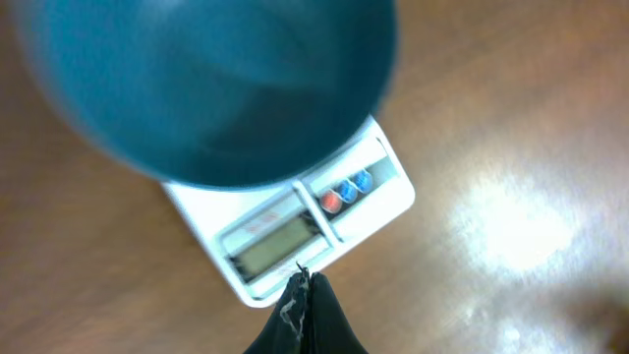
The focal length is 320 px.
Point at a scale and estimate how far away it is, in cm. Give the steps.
Location: (300, 220)
Endpoints: (206, 251), (384, 134)
Span in the image = sqrt((384 - 206)^2 + (251 - 134)^2) = 213 px
Real span ≈ 15.6 cm
Distance = focal length * real span / span in the image = 320 * 15.6 / 213 = 23.4 cm
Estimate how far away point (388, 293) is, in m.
0.26
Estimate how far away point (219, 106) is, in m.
0.21
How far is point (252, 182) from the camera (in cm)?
15.3
